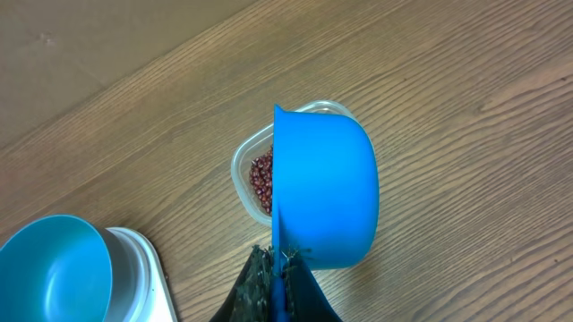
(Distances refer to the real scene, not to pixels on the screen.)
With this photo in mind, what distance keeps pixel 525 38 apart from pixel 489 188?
232 mm

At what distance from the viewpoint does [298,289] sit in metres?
0.066

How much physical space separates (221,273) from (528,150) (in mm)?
419

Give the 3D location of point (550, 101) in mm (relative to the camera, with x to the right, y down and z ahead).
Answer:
(345, -75, 373)

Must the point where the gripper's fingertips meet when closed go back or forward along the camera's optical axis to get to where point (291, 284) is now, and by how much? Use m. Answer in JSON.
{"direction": "back", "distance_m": 0.026}

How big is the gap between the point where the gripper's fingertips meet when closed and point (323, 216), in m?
0.023

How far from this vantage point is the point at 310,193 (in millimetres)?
104

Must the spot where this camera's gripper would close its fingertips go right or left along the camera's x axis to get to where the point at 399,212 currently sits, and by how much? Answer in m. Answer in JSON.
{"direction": "right", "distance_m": 0.145}

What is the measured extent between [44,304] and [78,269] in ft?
0.170

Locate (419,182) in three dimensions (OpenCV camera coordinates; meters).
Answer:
(0.173, 0.030, 0.370)

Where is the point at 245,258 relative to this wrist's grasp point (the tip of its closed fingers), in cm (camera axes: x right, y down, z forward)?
(-5.0, 9.4, 28.5)

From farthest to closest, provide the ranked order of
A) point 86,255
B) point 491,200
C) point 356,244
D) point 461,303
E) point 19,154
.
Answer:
point 19,154 > point 86,255 > point 491,200 > point 461,303 > point 356,244

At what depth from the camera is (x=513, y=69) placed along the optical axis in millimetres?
396

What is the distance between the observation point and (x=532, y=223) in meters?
0.332

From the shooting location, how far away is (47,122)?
52.5 cm

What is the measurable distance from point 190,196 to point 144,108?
187 millimetres

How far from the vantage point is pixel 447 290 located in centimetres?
32.7

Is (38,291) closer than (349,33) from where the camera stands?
Yes

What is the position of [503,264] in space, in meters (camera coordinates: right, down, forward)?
(0.248, 0.119, 0.324)

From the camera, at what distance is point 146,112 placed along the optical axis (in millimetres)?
490

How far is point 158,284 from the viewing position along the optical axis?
0.368m

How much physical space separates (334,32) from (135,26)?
32.3cm

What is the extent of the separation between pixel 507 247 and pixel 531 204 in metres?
0.060

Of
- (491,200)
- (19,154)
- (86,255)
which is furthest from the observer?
(19,154)

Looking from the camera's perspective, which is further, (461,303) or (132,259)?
(132,259)

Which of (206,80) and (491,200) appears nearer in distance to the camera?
(491,200)

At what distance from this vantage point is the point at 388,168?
0.384m
